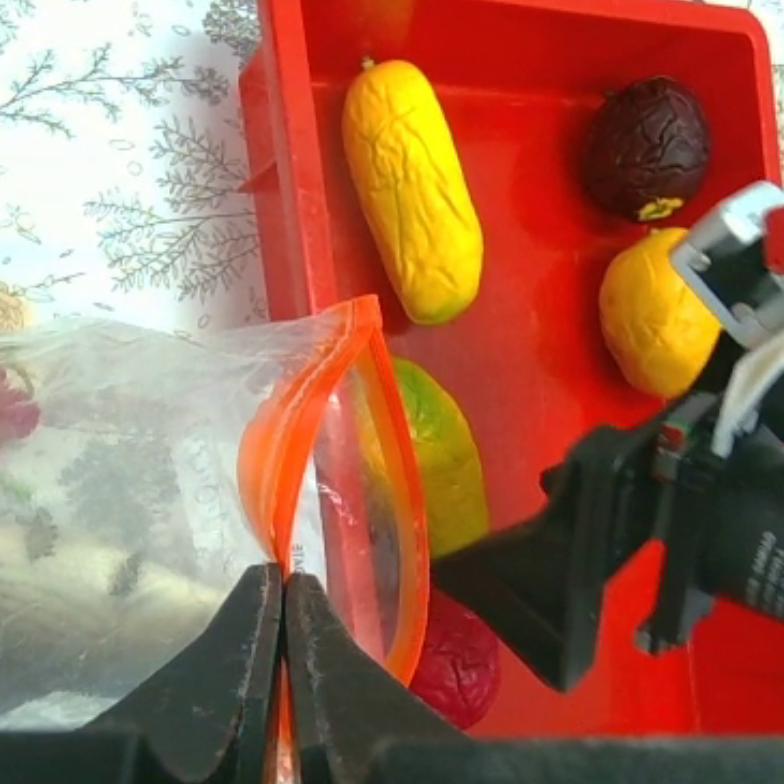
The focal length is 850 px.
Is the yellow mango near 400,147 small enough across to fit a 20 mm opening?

nope

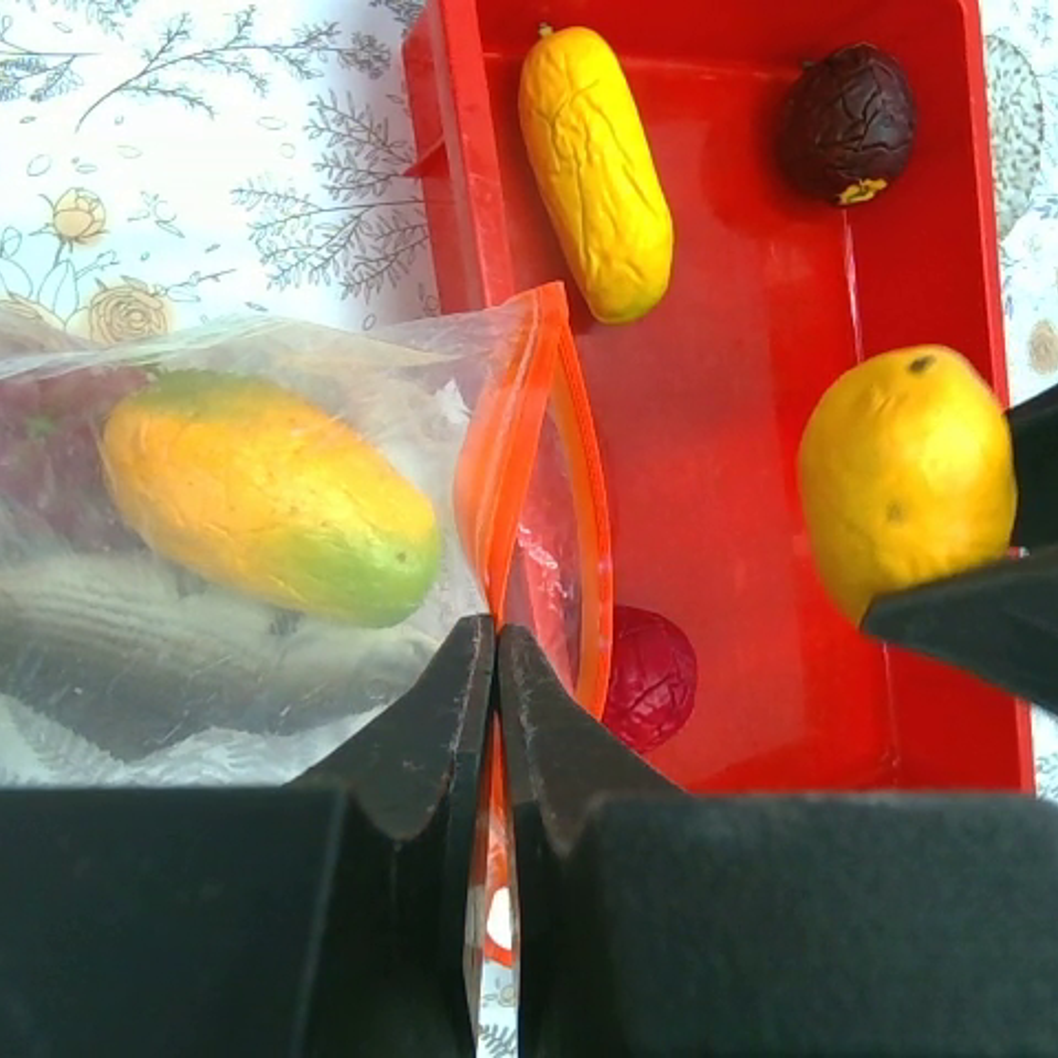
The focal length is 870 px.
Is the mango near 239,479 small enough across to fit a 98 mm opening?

yep

